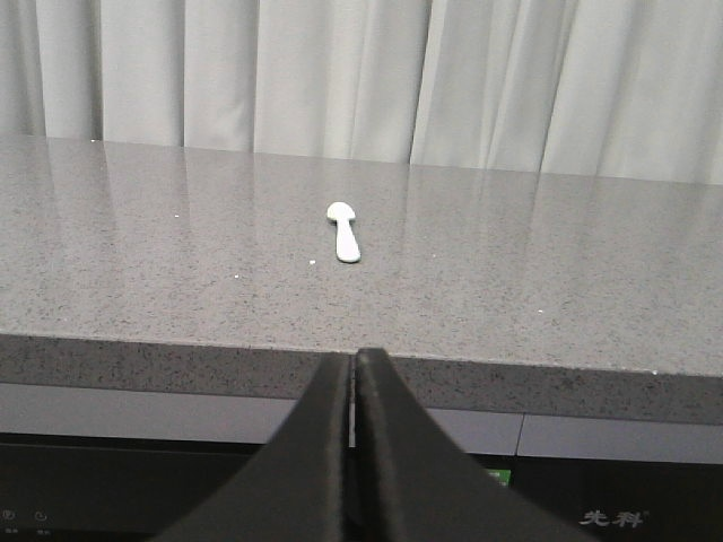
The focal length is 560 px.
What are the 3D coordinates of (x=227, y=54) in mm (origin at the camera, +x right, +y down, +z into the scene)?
(-194, -314, 915)

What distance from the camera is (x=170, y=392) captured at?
0.390 metres

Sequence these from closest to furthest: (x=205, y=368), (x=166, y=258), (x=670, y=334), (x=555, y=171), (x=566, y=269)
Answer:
1. (x=205, y=368)
2. (x=670, y=334)
3. (x=166, y=258)
4. (x=566, y=269)
5. (x=555, y=171)

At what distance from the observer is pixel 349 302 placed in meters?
0.447

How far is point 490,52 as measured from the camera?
932 mm

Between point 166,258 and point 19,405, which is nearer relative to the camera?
point 19,405

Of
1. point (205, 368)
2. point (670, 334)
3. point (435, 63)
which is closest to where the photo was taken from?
point (205, 368)

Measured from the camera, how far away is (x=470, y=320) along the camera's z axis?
0.432m

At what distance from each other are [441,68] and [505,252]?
444 millimetres

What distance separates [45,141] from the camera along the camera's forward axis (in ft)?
3.045

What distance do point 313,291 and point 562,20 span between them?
70.9cm

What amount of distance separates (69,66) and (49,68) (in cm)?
3.2

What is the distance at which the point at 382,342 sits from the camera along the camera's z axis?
1.281 ft

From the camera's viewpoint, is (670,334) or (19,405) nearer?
(19,405)

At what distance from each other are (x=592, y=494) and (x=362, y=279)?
0.244 meters

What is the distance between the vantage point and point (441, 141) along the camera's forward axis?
3.169 ft

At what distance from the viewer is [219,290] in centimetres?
45.1

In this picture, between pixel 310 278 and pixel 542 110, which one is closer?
pixel 310 278

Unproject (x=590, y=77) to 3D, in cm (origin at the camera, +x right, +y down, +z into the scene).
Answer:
(39.2, -27.8, 91.8)

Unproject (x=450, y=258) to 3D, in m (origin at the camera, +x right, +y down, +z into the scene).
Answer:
(0.101, 0.009, 0.555)

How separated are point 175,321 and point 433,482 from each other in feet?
1.158

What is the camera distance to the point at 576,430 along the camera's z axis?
0.410 meters

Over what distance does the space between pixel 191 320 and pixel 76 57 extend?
2.403 ft
